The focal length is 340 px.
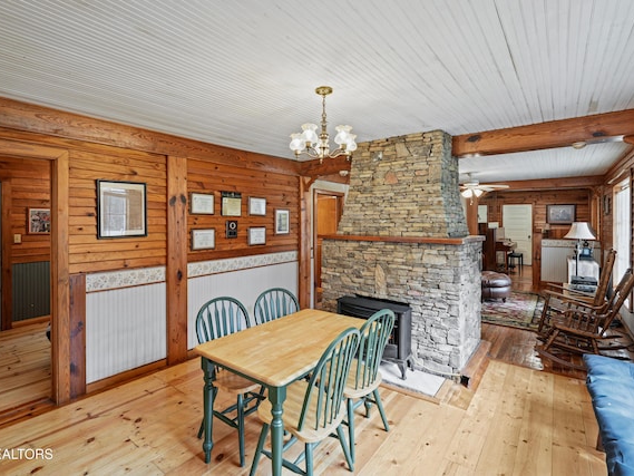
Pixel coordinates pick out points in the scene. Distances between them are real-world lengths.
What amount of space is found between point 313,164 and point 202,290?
246 cm

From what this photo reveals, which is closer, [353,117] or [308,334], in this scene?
[308,334]

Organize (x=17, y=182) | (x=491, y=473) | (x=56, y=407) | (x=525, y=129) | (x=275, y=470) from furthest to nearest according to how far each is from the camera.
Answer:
(x=17, y=182)
(x=525, y=129)
(x=56, y=407)
(x=491, y=473)
(x=275, y=470)

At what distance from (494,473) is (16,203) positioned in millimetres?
6284

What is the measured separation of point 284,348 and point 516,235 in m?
11.0

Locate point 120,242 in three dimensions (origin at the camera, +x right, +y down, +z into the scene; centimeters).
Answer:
(-194, 4, 329)

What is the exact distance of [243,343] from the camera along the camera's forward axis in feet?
7.53

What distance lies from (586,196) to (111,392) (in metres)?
10.5

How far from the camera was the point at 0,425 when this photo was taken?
2557 millimetres

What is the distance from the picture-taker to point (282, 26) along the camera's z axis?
1.67 m

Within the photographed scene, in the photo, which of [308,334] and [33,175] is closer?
[308,334]

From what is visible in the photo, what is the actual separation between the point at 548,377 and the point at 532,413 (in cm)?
81

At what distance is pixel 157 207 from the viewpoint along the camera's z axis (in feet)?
11.8

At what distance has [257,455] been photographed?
1.92 m

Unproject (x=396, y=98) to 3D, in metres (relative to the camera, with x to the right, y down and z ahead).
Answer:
(0.62, -1.09, 2.66)

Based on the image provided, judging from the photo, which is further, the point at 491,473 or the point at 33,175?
the point at 33,175

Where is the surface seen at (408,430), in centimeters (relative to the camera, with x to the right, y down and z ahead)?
(69, 146, 258)

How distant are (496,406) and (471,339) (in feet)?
3.10

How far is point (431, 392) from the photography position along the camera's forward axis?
312 cm

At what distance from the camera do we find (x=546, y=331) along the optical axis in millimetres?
4544

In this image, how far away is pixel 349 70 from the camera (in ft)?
7.08

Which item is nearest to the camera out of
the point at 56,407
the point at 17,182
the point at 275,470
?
the point at 275,470

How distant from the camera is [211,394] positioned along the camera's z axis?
220cm
